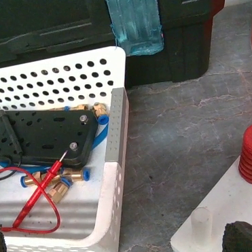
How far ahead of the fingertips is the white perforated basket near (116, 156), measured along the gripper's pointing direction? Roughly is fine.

110 mm

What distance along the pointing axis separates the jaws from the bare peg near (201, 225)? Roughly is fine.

63 mm

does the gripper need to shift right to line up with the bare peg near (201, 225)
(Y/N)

Y

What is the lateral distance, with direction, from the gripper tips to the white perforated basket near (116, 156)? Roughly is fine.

7 mm right

